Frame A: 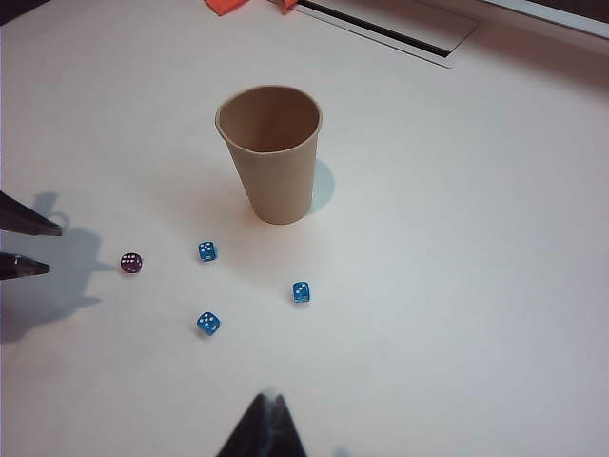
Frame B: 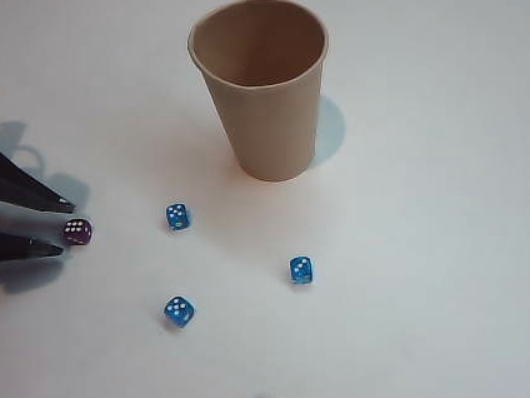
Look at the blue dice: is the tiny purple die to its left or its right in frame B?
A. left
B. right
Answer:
A
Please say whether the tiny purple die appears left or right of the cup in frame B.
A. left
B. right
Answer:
A
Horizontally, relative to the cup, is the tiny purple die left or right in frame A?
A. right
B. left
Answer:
B
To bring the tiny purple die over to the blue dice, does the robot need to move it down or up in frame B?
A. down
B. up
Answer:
A
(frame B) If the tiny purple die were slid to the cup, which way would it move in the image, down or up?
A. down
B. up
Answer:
B
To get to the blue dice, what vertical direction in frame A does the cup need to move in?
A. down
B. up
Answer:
A
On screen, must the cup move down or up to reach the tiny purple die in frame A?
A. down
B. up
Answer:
A
